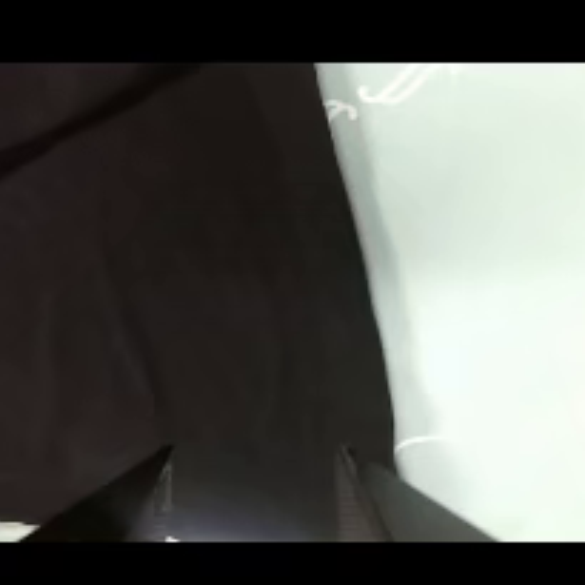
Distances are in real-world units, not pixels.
Question: How far off is point <132, 232> from point <495, 301>? A rough figure will do.
Answer: Around 6 inches.

Question: What depth would a depth sensor at the camera report for point <495, 301>? A rough figure will do.
Answer: I'd say 8 inches.

Question: ok so point <138, 480> and point <446, 275>, which one is further away from the camera in this shot
Answer: Point <446, 275> is more distant.

Question: Quick one: point <144, 389> nearer the lens than point <406, 198>? (yes/no)
Answer: no

Question: Estimate, in the real 3D scene, the distance from point <138, 480> to point <446, 275>. A rough figure will do.
Answer: The distance is about 5 inches.

Question: How far does point <212, 269> lie from the point of view of this shot? A rough figure will do.
Answer: Its depth is about 10 inches.

Question: Tell me the distance between the camera and point <132, 232>. A rough figure will do.
Answer: The depth is 11 inches.

Question: what is distance between point <406, 198> and point <212, 269>
A rough figure will do.
Answer: 3 inches

